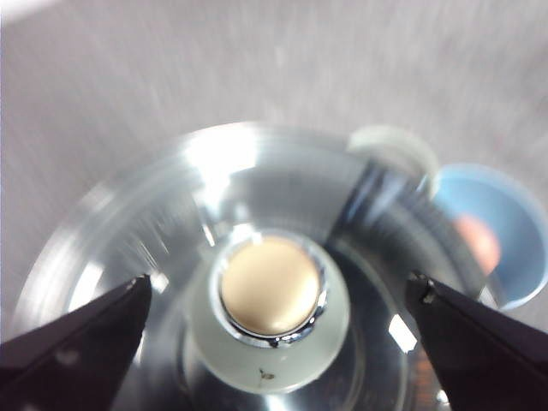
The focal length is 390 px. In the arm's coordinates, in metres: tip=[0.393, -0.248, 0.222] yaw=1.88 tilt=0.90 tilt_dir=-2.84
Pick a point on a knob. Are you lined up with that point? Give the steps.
Knob: pixel (271, 287)
Where the gripper would land if lowered straight down: (280, 299)
Gap right in the image: about -0.003 m
Gap up in the image: about 0.005 m
Image right, in the arm's axes = (cos(yaw), sin(yaw)) = (cos(1.88), sin(1.88)) = (-0.304, 0.953)
Image up, in the arm's axes = (-sin(yaw), cos(yaw)) = (-0.953, -0.304)
Move = gap right * image right + gap up * image up = -0.003 * (-0.304, 0.953) + 0.005 * (-0.953, -0.304) = (-0.004, -0.004) m
Goal = tip + move = (0.393, -0.248) + (-0.004, -0.004) = (0.389, -0.252) m
Length of the move = sqrt((-0.004)^2 + (-0.004)^2) = 0.006 m
Lined up (within 0.02 m)? 0.006 < 0.02, so yes
